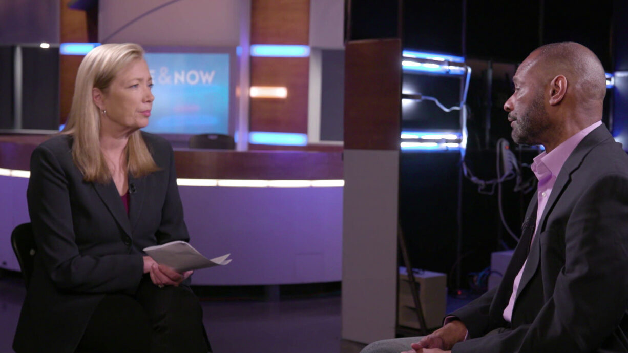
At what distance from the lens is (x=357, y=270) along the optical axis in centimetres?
446

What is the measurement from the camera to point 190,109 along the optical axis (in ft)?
29.0

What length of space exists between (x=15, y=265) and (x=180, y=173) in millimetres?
1674

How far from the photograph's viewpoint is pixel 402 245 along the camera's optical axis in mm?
4305

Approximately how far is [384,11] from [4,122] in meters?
11.6

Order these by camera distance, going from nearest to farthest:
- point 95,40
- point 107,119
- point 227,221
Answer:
1. point 107,119
2. point 227,221
3. point 95,40

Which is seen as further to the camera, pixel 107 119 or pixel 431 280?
pixel 431 280

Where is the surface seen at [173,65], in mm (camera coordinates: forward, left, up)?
(8786, 1617, 1274)

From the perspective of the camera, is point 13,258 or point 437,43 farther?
point 13,258

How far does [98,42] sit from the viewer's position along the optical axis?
9404 millimetres

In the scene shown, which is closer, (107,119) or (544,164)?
(544,164)

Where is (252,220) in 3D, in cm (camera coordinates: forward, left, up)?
(562, 45, -32)

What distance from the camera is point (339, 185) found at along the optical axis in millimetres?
5793

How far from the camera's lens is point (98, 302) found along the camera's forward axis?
223 centimetres

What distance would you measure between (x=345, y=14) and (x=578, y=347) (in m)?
3.29

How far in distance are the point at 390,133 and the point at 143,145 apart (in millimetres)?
2073

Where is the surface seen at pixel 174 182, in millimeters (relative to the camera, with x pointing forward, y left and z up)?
(2570, 471, -21)

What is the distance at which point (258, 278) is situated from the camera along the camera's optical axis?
569 centimetres

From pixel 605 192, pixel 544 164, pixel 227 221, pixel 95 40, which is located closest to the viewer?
pixel 605 192

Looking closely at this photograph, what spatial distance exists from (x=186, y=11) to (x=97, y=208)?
6303mm

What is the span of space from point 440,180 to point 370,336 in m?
1.48

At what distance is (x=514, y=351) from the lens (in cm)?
164

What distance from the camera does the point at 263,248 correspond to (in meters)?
5.67
